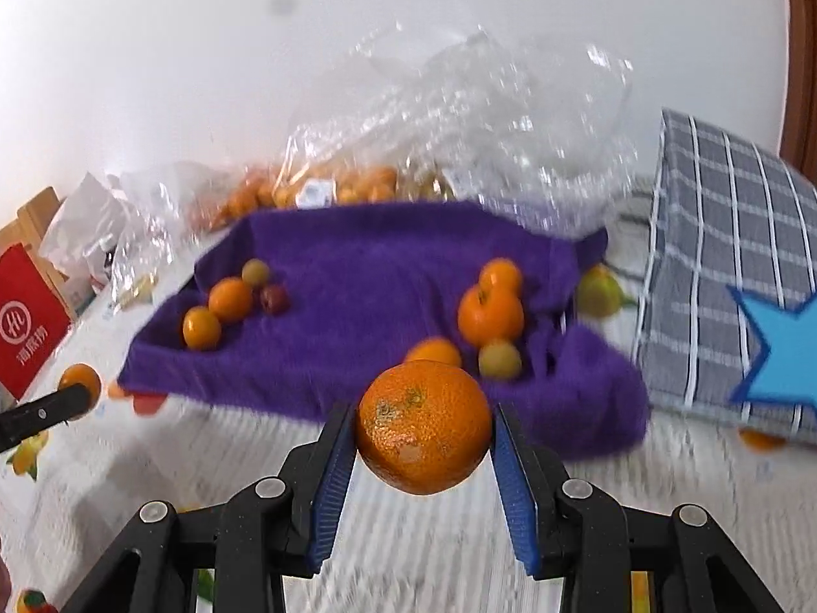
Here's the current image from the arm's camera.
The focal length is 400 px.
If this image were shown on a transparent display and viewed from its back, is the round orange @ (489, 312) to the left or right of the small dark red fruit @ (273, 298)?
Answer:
left
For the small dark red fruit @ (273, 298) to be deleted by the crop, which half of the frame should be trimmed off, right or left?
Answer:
left
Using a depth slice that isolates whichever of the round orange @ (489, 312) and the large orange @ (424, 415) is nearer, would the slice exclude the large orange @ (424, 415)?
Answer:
no
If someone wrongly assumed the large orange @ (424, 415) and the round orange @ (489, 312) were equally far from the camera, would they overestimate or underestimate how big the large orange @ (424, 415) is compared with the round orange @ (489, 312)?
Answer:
overestimate
